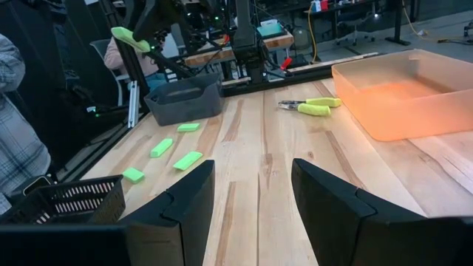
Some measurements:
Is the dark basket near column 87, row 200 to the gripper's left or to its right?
Left
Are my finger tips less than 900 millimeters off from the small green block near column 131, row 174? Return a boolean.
True
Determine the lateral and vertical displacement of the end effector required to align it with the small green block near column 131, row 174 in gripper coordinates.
198 millimeters to the left, 164 millimeters down
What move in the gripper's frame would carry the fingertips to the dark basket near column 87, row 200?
238 millimeters to the left, 169 millimeters down, 211 millimeters forward
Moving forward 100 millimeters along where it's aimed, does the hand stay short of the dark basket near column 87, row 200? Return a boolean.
True
